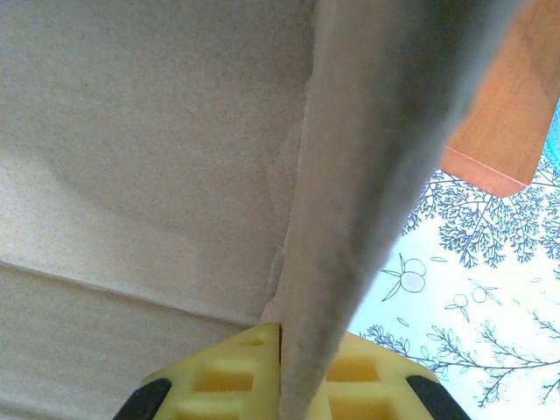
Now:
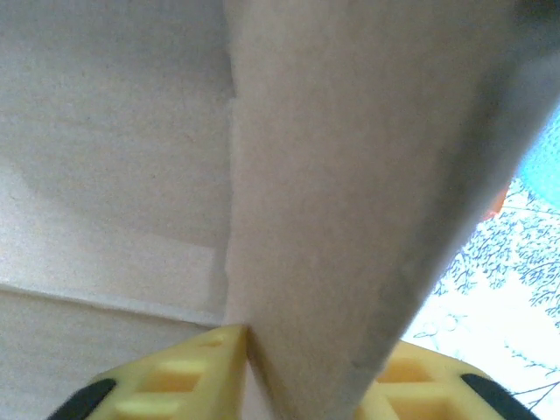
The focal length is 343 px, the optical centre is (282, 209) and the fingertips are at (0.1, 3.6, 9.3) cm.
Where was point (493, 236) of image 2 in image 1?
[520, 211]
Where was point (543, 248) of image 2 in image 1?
out of view
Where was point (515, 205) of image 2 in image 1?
[541, 181]
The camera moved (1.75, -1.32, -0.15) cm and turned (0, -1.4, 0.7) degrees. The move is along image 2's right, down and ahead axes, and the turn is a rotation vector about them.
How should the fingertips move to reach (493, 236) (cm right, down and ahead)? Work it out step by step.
Match in image 1: (520, 211)
Lens distortion: small
With the camera's turn undone = (520, 211) rotated by (0, 1.4, -0.7) degrees = (533, 208)
Disparity in x = 533 - 493 = 40 px
Pixels from centre = 533 - 282 = 251 px
Depth = (focal length * move right - pixels from centre * move ahead) / disparity = (343 * 1.75 - 251 * (-0.15)) / 40 = (600.25 - (-37.65)) / 40 = 637.9 / 40 = 15.9 cm
Right of the camera = (x - centre x) * depth / focal length = (493 - 282) * 15.9 / 343 = 9.8 cm
Down from the camera = (y - centre y) * depth / focal length = (236 - 209) * 15.9 / 343 = 1.3 cm
From the fingertips = (right, down, depth) - fingertips = (9.8, 1.3, 15.9) - (0.1, 3.6, 9.3) = (9.7, -2.3, 6.6) cm
Between the fingers? no
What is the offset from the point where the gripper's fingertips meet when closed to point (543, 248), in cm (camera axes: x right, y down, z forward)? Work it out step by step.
Match in image 1: out of view, so can't triangulate
Depth by eye: about 15.8 cm
Right of the camera: about 12.2 cm
Down from the camera: about 1.8 cm
From the fingertips = (right, down, depth) - fingertips = (12.2, 1.8, 15.8) - (0.1, 3.6, 9.3) = (12.1, -1.8, 6.5) cm
Between the fingers? no
